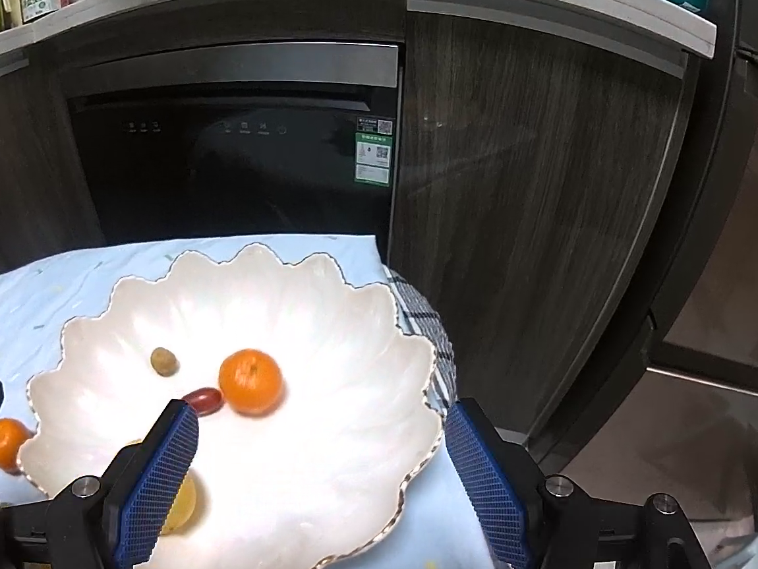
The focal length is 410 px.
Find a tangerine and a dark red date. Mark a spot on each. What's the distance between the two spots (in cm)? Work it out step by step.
Tangerine: pixel (250, 377), depth ≈ 28.1 cm
Dark red date: pixel (207, 401), depth ≈ 28.5 cm
Difference across the image ≈ 4.0 cm
Depth difference = 28.5 - 28.1 = 0.4 cm
Distance = √(difference across the image² + depth difference²) = √(4.0² + 0.4²) = 4.0 cm
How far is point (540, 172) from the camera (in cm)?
39.6
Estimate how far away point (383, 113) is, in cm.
42.6
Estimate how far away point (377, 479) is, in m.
0.223
